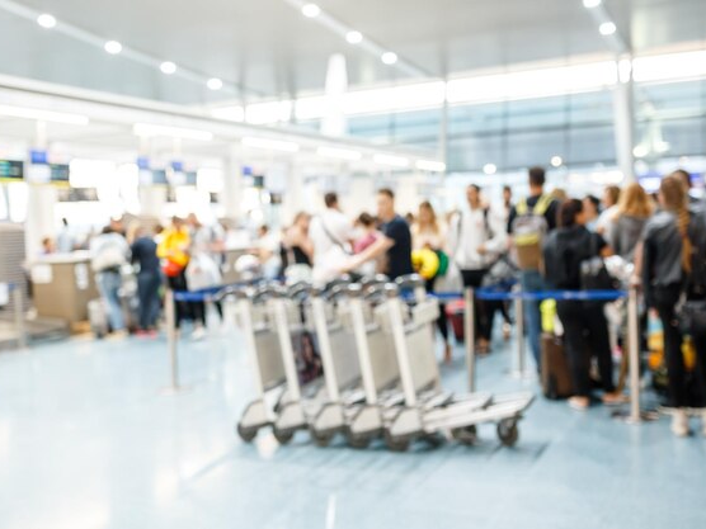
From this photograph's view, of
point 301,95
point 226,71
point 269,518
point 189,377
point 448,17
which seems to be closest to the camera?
point 269,518

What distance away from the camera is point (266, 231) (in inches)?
503

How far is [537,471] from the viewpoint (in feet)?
13.9

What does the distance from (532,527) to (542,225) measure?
10.4ft

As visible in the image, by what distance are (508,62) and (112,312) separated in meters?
8.05

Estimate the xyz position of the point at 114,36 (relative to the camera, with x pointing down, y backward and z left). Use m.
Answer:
(-3.20, -10.81, 3.33)

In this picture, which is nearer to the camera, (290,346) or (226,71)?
(290,346)

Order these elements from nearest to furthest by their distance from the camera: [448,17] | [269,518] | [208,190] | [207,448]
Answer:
[269,518] < [207,448] < [448,17] < [208,190]

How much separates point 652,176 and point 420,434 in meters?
9.98

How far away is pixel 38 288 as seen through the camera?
36.7ft

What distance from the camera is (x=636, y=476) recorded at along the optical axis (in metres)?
4.08

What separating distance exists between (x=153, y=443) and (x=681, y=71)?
11.5m

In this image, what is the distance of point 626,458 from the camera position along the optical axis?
439 centimetres

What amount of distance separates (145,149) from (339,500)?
1599 cm

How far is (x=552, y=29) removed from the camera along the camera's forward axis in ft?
37.1

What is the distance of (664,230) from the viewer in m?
4.71

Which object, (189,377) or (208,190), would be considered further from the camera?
(208,190)

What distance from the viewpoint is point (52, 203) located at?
16469 millimetres

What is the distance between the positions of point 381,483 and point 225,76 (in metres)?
10.9

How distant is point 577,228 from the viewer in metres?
5.65

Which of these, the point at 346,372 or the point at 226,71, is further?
the point at 226,71

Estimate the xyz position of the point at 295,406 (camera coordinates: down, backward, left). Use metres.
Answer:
(0.91, -4.94, 0.37)

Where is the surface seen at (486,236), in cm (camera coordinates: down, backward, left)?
(-27, -751, -130)
